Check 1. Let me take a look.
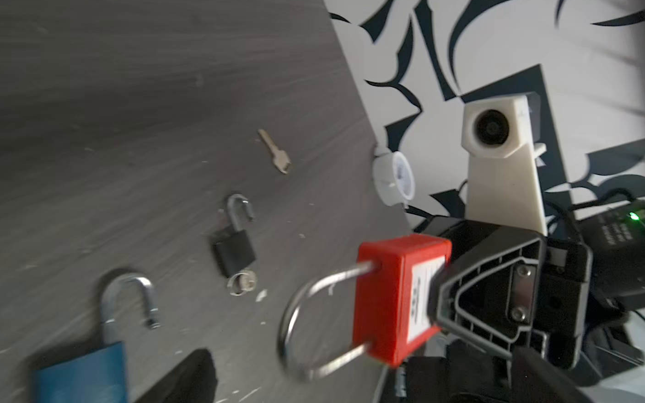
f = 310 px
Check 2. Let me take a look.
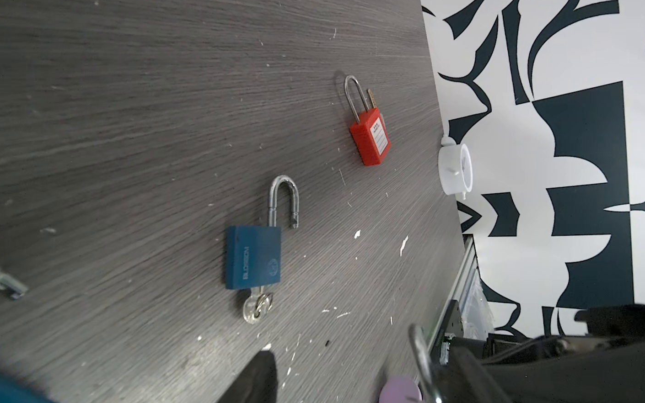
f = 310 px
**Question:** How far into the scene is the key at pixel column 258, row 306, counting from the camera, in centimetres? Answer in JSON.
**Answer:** {"value_cm": 19.9}

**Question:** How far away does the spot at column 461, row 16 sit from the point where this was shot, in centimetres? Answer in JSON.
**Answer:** {"value_cm": 56.0}

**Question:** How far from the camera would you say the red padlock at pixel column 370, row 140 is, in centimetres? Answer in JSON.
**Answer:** {"value_cm": 30.8}

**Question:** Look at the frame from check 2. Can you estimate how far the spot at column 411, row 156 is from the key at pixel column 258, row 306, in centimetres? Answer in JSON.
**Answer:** {"value_cm": 31.9}

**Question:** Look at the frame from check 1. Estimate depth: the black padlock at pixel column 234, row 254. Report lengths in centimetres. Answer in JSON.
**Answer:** {"value_cm": 26.8}

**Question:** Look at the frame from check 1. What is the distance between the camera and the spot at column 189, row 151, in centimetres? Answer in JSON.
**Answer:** {"value_cm": 26.6}

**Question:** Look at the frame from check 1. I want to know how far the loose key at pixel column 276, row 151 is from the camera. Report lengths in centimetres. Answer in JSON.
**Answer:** {"value_cm": 34.7}

